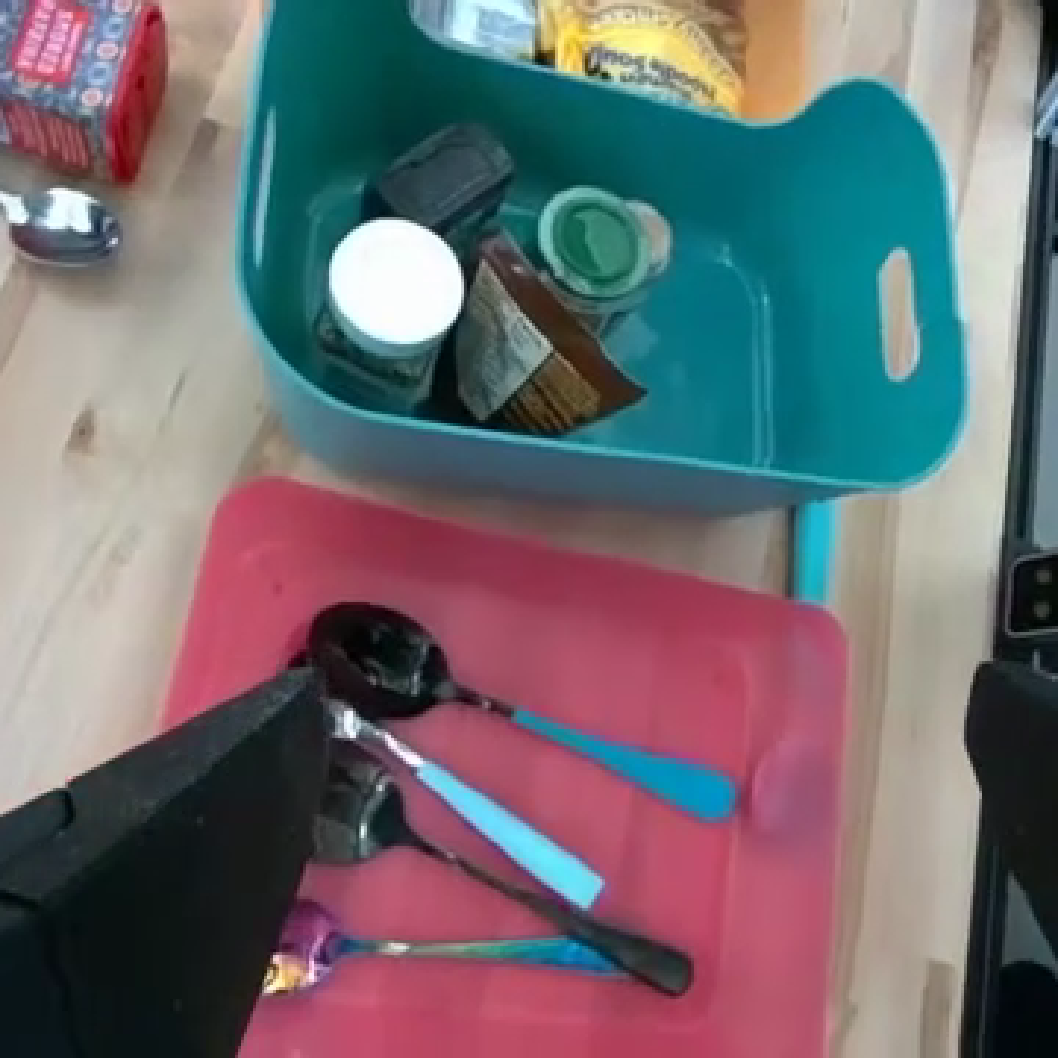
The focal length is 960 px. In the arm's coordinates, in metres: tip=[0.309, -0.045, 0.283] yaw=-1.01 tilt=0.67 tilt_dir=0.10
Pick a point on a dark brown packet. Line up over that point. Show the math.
Dark brown packet: pixel (521, 336)
Going straight down, the gripper lands at: (349, 756)
Offset right in the image ≈ 0.041 m
Offset up in the image ≈ 0.142 m
Image right, in the arm's axes = (cos(yaw), sin(yaw)) = (cos(-1.01), sin(-1.01)) = (0.532, -0.847)
Image up, in the arm's axes = (-sin(yaw), cos(yaw)) = (0.847, 0.532)
Move = offset right * image right + offset up * image up = 0.041 * (0.532, -0.847) + 0.142 * (0.847, 0.532) = (0.142, 0.041) m
New position = tip + move = (0.309, -0.045) + (0.142, 0.041) = (0.451, -0.004) m
Distance to move = sqrt(0.142^2 + 0.041^2) = 0.148 m
Already lined up (within 0.02 m)? 0.148 >= 0.02, so no
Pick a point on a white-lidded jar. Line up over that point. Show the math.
White-lidded jar: pixel (395, 295)
Going straight down, the gripper lands at: (349, 756)
Offset right in the image ≈ -0.005 m (measured in the arm's xy plane; from this camera angle, the point appears right of the landing spot)
Offset up in the image ≈ 0.146 m
Image right, in the arm's axes = (cos(yaw), sin(yaw)) = (cos(-1.01), sin(-1.01)) = (0.532, -0.847)
Image up, in the arm's axes = (-sin(yaw), cos(yaw)) = (0.847, 0.532)
Move = offset right * image right + offset up * image up = -0.005 * (0.532, -0.847) + 0.146 * (0.847, 0.532) = (0.121, 0.082) m
New position = tip + move = (0.309, -0.045) + (0.121, 0.082) = (0.430, 0.037) m
Distance to move = sqrt(0.121^2 + 0.082^2) = 0.146 m
Already lined up (within 0.02 m)? 0.146 >= 0.02, so no
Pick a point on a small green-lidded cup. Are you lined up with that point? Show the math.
Small green-lidded cup: pixel (595, 239)
Going straight down, the gripper lands at: (349, 756)
Offset right in the image ≈ 0.067 m
Offset up in the image ≈ 0.182 m
Image right, in the arm's axes = (cos(yaw), sin(yaw)) = (cos(-1.01), sin(-1.01)) = (0.532, -0.847)
Image up, in the arm's axes = (-sin(yaw), cos(yaw)) = (0.847, 0.532)
Move = offset right * image right + offset up * image up = 0.067 * (0.532, -0.847) + 0.182 * (0.847, 0.532) = (0.190, 0.040) m
New position = tip + move = (0.309, -0.045) + (0.190, 0.040) = (0.499, -0.005) m
Distance to move = sqrt(0.190^2 + 0.040^2) = 0.194 m
Lined up (within 0.02 m)? 0.194 >= 0.02, so no
